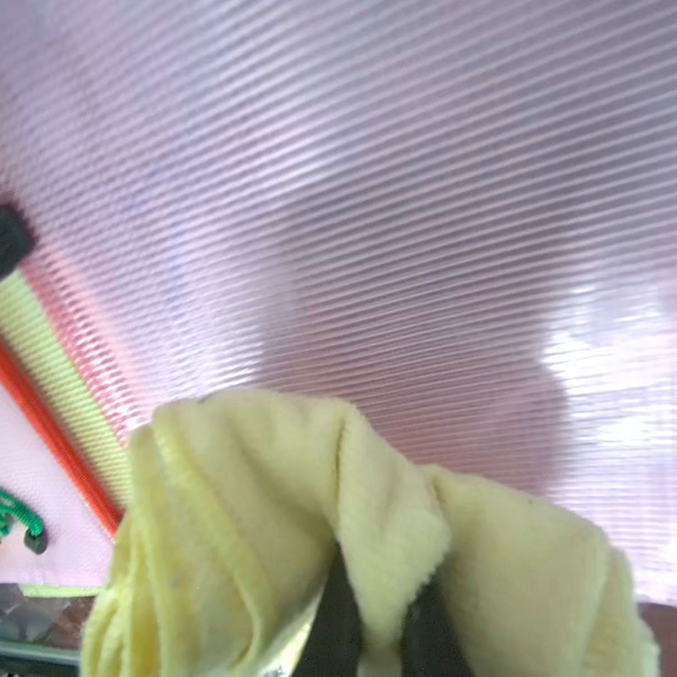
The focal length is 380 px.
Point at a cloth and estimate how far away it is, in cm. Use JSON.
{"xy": [255, 528], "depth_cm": 8.0}
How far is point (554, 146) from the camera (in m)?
0.09
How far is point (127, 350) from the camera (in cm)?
14.6
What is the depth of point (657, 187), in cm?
8.6
